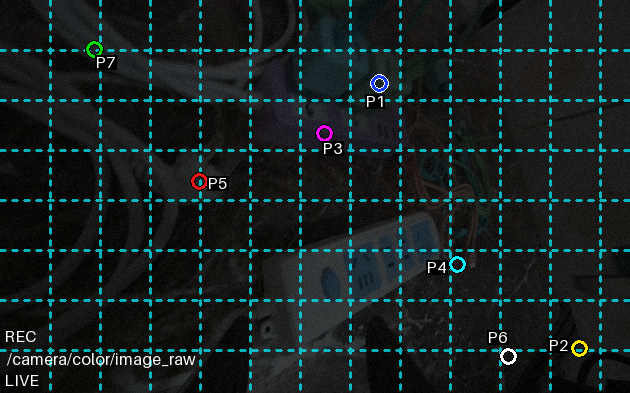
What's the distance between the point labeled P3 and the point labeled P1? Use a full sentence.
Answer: The point labeled P1 lies at a distance from the point labeled P3 of about 5.2 centimetres.
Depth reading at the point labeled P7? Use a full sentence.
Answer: The distance from the camera to the point labeled P7 is 12.4 centimetres.
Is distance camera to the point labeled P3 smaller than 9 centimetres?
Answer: no
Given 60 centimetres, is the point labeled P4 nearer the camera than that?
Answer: yes
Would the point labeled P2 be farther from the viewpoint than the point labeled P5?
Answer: yes
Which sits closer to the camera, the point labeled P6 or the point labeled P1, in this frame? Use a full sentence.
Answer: Of the point labeled P6 and the point labeled P1, the camera is closer to the point labeled P1.
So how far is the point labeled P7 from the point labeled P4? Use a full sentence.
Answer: A string stretched from the point labeled P7 to the point labeled P4 would measure 39.9 centimetres.
